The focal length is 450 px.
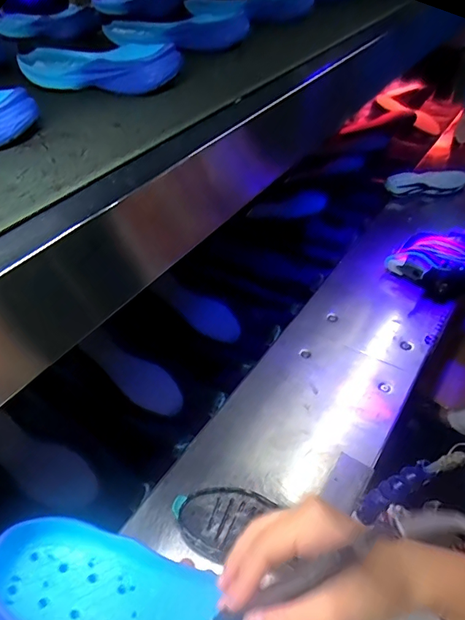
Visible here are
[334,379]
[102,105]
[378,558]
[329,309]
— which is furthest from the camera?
[329,309]

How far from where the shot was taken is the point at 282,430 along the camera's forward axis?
2.222ft

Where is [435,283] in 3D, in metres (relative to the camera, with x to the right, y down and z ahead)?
(0.414, -0.053, 0.916)

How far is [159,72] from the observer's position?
0.558 m

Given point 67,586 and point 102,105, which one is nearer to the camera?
point 67,586

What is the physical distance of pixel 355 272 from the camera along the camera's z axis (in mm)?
1021

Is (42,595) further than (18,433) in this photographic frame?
No

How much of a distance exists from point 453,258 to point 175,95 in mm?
641

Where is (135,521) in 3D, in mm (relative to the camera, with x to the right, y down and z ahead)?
(-125, 274, 584)

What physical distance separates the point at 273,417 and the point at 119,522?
270 millimetres

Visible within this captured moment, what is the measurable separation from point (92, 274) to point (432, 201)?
117.1 centimetres

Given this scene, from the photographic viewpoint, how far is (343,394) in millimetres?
732

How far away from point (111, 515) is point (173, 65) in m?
0.619

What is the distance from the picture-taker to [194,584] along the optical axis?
325 millimetres

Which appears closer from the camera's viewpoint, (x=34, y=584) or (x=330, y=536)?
(x=330, y=536)

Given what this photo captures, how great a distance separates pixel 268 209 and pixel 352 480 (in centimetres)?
75.1

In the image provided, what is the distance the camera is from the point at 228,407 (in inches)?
27.44

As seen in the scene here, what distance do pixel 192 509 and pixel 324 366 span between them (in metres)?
0.338

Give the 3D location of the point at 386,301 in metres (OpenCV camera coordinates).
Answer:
(0.346, -0.020, 1.012)

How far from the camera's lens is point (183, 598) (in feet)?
1.046

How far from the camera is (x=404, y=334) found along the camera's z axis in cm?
84.3

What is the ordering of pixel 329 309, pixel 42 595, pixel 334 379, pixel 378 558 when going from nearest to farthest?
pixel 378 558
pixel 42 595
pixel 334 379
pixel 329 309

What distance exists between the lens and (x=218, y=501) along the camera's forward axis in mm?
580
